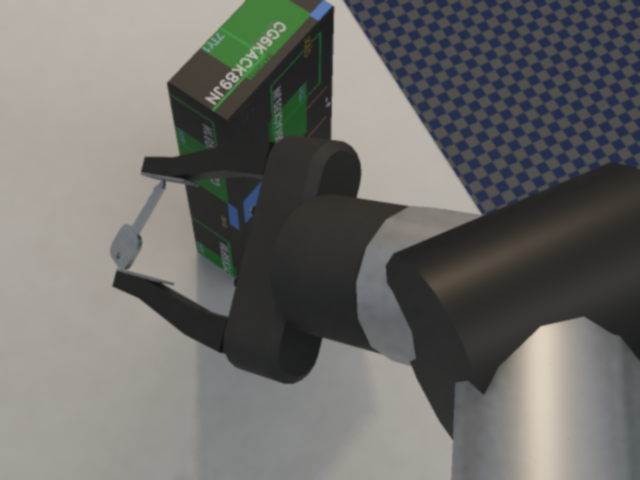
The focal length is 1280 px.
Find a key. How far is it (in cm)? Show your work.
Location: (130, 234)
Opposite edges: (117, 264), (156, 185)
Apparent span = sqrt((156 - 117)^2 + (264 - 185)^2) = 88 px
Physical span ≈ 4.8 cm
Distance from the camera = focal length * physical span / apparent span = 1280 * 4.8 / 88 = 69.8 cm
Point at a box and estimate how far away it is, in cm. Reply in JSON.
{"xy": [251, 101], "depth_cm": 66.1}
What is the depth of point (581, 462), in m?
0.403
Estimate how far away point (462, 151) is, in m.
1.648
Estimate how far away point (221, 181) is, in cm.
71.6
